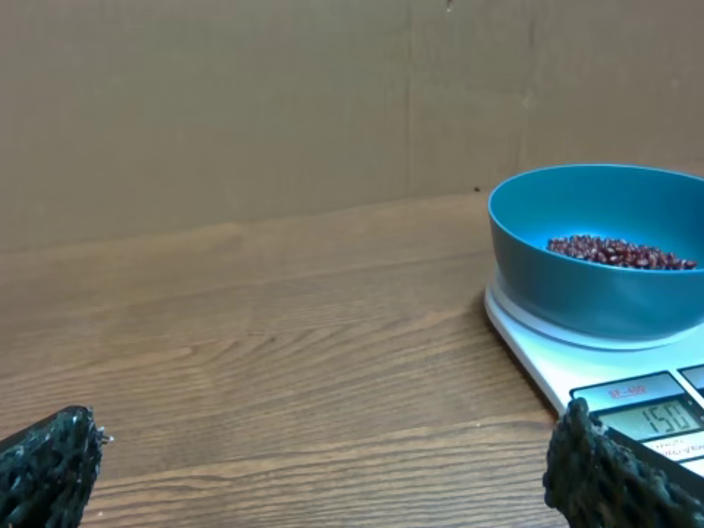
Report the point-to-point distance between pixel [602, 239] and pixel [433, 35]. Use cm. 29.9
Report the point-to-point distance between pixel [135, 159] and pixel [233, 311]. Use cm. 25.9
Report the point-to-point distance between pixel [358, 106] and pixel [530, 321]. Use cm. 34.4
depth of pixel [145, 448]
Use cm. 30.6
